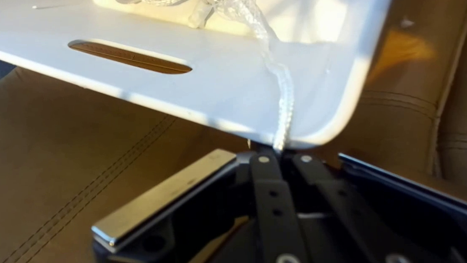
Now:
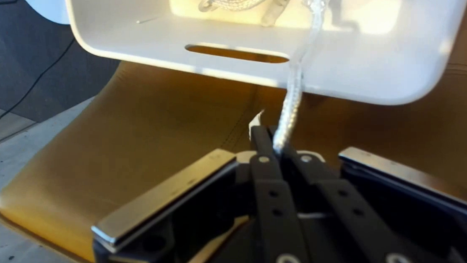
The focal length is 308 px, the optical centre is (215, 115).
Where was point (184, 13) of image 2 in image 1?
[106, 4]
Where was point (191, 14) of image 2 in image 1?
[113, 5]
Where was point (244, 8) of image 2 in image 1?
[168, 3]
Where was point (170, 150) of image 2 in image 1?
[38, 172]
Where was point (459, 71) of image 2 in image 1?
[402, 103]
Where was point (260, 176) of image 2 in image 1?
on the gripper
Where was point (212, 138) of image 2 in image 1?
[100, 161]
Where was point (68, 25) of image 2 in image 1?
hidden
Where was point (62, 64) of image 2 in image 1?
hidden
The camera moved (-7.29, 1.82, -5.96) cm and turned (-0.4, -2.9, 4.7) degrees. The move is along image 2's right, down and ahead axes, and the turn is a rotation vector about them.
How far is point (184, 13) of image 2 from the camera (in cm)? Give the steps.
Match in image 1: (106, 4)
Lens distortion: small
Without the rotation = (106, 4) rotated by (0.4, 2.9, -4.7) degrees = (114, 12)
Parallax in x = 114 - 184 = -70 px
Pixels from centre = 114 - 215 = -101 px
Depth = (focal length * move right - pixels from centre * move ahead) / parallax = (308 * (-7.29) - (-101) * (-5.96)) / (-70) = (-2245.32 - 601.96) / (-70) = -2847.28 / (-70) = 40.7 cm
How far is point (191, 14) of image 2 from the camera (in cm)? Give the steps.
Match in image 1: (113, 5)
Lens distortion: small
Without the rotation = (113, 5) rotated by (0.4, 2.9, -4.7) degrees = (121, 12)
Parallax in x = 121 - 191 = -70 px
Pixels from centre = 121 - 215 = -94 px
Depth = (focal length * move right - pixels from centre * move ahead) / parallax = (308 * (-7.29) - (-94) * (-5.96)) / (-70) = (-2245.32 - 560.24) / (-70) = -2805.56 / (-70) = 40.1 cm
